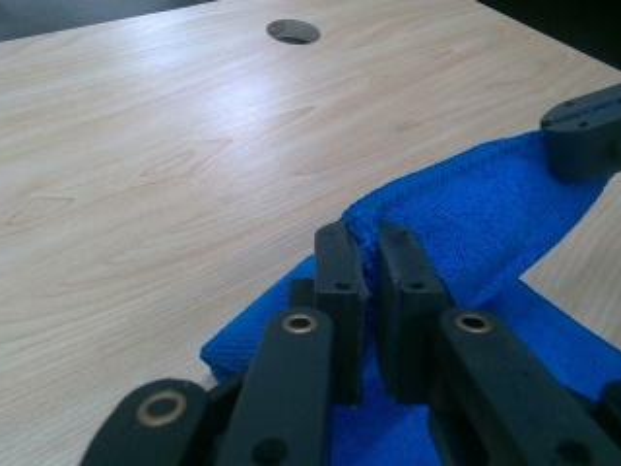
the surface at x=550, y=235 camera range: 15.1 centimeters.
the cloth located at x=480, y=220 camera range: 12.9 centimeters.
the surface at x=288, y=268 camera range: 21.4 centimeters.
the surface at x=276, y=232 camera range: 22.9 centimeters.
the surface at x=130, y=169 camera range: 24.8 centimeters.
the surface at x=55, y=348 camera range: 17.6 centimeters.
